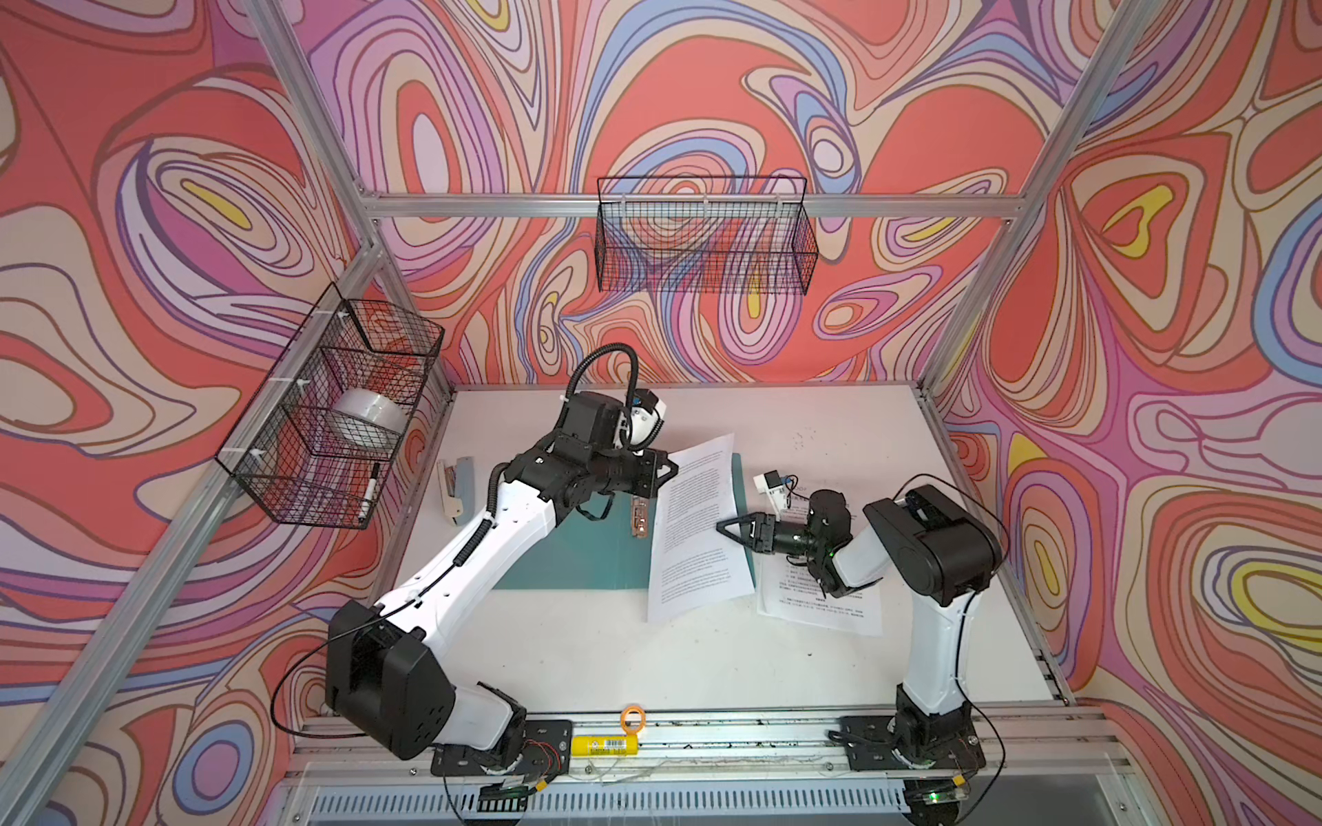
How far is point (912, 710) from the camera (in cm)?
66.6
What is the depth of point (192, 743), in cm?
58.7
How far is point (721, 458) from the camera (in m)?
0.895
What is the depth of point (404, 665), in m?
0.395
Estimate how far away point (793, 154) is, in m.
0.892
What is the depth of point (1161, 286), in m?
0.683
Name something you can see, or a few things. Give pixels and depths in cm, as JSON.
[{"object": "white tape roll", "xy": [370, 405], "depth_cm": 74.0}, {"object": "orange ring", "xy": [635, 708], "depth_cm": 77.6}]
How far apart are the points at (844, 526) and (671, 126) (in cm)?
72.2
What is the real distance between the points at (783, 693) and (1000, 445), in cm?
65.8
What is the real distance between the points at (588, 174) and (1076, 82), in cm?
80.0
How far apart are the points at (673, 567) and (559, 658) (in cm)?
23.8
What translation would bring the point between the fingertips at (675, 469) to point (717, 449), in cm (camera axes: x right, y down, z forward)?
7.7, -2.8, 10.8
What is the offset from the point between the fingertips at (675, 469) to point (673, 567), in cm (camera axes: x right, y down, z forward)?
-0.2, 17.1, 7.3
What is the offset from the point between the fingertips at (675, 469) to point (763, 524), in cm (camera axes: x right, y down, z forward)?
15.1, 9.9, 7.8
